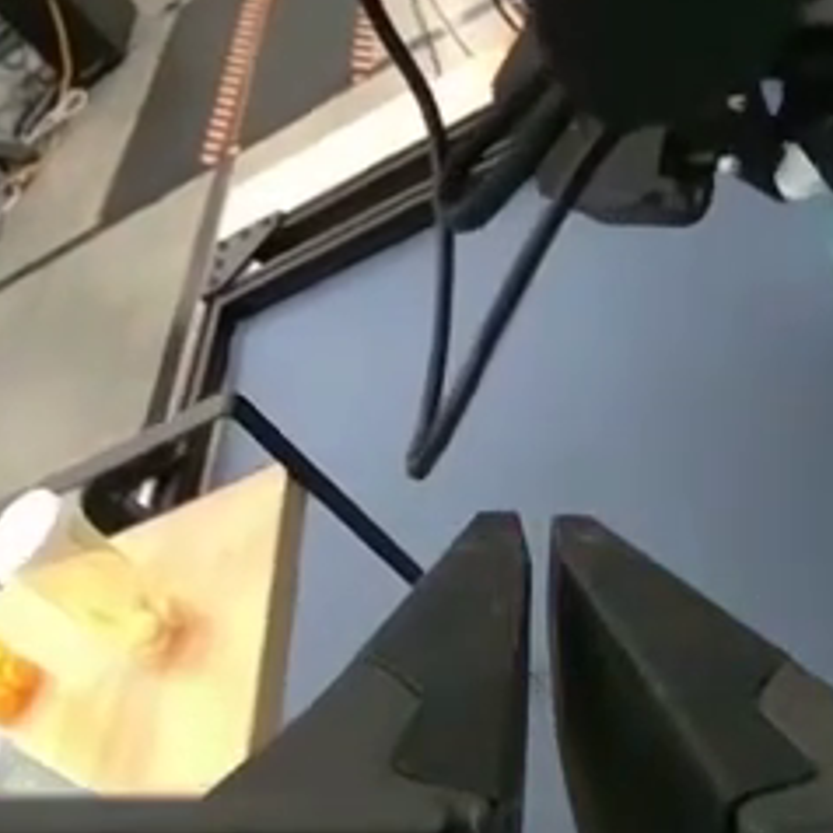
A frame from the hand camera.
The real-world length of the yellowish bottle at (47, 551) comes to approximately six centimetres.
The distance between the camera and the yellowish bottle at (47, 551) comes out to thirty-two centimetres.
